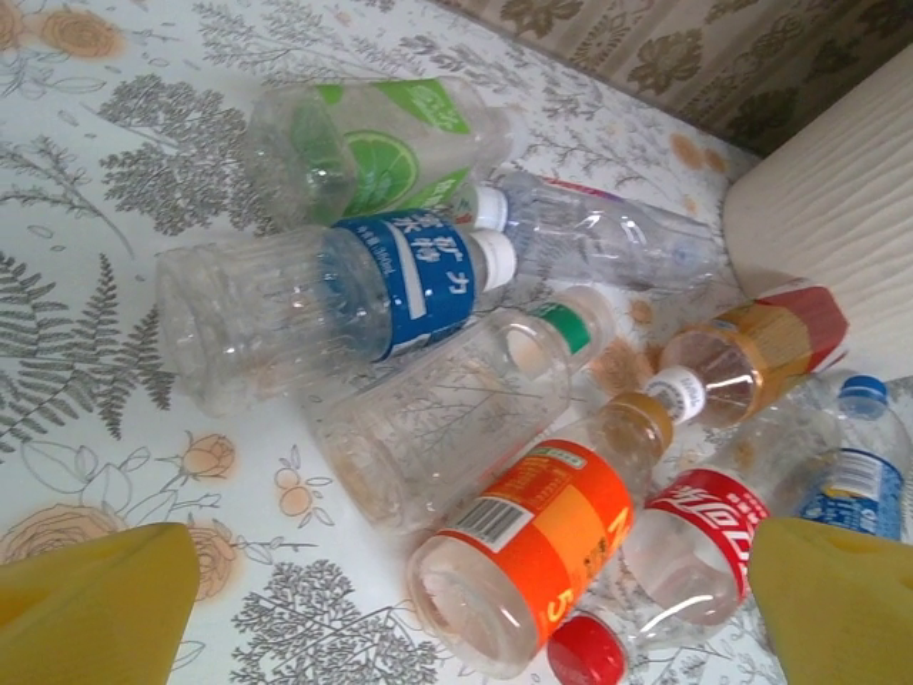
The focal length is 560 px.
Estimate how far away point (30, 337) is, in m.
0.206
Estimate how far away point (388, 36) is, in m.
0.368
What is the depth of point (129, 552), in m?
0.077
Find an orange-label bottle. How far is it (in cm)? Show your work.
Position in the image: (552, 520)
Edges: (502, 477), (593, 576)
Span in the image = √((593 − 502)² + (576 − 477)²) = 134 px
Physical span ≈ 5.2 cm
Depth = focal length × physical span / span in the image = 560 × 5.2 / 134 = 21.7 cm
